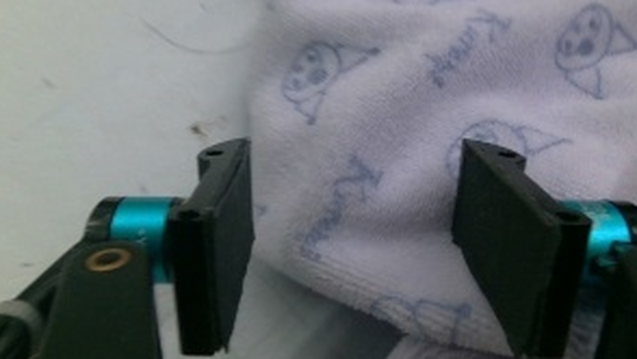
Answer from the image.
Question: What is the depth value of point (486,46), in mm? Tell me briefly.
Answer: Somewhere near 140 millimetres.

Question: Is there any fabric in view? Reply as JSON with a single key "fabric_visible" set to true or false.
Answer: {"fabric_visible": true}

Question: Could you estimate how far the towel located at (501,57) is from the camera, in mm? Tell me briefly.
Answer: Roughly 142 millimetres.

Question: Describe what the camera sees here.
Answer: Two black gripper jaws with shiny teal parts reach in from the left and right sides. Between and beyond them is a pale, soft cloth printed with blue cartoon faces and lettering. The cloth lies on a whitish surface that has a few small marks.

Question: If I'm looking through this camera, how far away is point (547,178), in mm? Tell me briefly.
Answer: Approximately 117 millimetres.

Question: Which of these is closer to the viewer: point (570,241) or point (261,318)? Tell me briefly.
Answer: I'd say point (570,241).

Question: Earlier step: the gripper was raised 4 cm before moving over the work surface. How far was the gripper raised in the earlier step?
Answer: 4 cm

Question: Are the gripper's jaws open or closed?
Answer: The jaws are open, with a wide gap between them.

